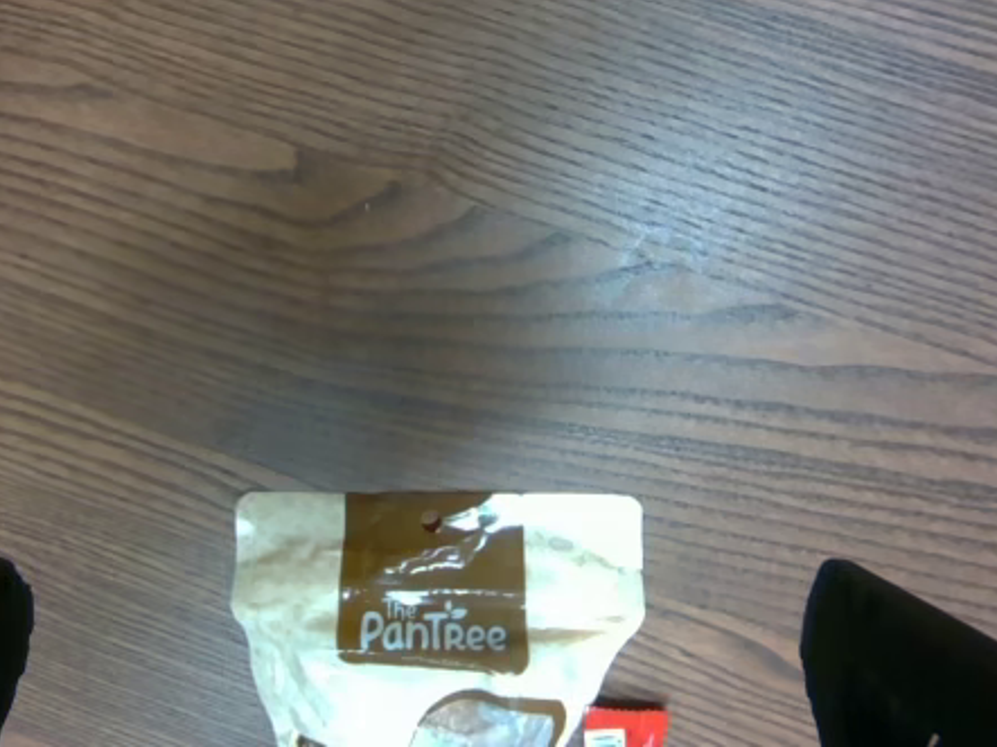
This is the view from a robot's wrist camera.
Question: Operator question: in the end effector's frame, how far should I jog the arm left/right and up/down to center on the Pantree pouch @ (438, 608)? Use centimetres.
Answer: right by 1.3 cm and down by 13.5 cm

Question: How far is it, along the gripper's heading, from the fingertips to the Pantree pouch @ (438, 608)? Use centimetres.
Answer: 12.9 cm

